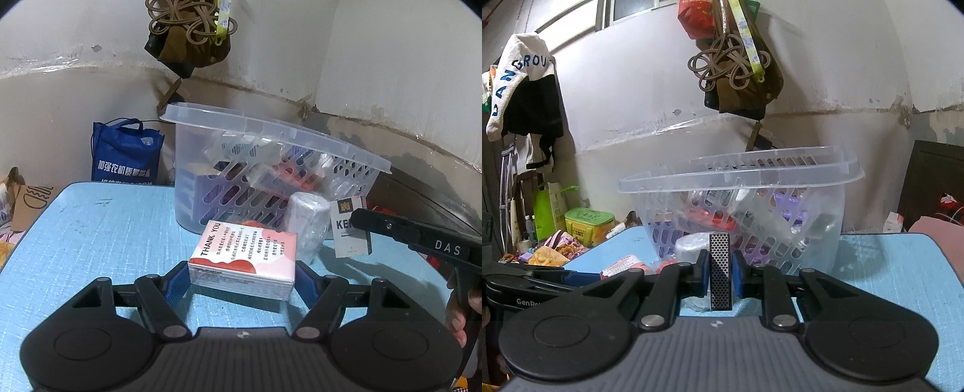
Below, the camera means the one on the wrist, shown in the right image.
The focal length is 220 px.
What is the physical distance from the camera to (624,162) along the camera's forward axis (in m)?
1.005

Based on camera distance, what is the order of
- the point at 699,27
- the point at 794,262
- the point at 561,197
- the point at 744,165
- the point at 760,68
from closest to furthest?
the point at 794,262, the point at 744,165, the point at 760,68, the point at 699,27, the point at 561,197

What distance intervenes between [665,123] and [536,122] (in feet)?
2.268

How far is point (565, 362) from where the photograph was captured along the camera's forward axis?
31 mm

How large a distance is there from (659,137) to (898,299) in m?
0.997

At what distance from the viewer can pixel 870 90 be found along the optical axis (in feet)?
2.556

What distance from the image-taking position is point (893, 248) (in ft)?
0.742

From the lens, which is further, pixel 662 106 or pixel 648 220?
pixel 662 106

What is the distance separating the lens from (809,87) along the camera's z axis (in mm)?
828

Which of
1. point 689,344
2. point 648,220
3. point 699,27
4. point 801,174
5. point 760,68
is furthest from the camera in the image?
point 699,27

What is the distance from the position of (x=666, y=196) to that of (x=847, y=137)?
92.4 cm

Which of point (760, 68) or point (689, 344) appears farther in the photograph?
point (760, 68)

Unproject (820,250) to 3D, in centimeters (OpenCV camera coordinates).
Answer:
(9.4, 4.7, 19.3)

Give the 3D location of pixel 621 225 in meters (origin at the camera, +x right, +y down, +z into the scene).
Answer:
(-0.483, 0.121, 1.027)

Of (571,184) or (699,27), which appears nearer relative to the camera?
(699,27)

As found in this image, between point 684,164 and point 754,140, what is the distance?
0.556 m

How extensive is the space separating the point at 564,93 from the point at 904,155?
6.060 ft

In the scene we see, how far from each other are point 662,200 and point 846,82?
3.252ft

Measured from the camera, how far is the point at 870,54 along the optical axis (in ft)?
2.370

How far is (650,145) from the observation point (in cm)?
97.2

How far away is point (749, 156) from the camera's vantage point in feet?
1.195

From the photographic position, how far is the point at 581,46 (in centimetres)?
85.4

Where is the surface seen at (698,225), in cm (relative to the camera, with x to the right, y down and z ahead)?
(-2.3, 2.6, 23.9)
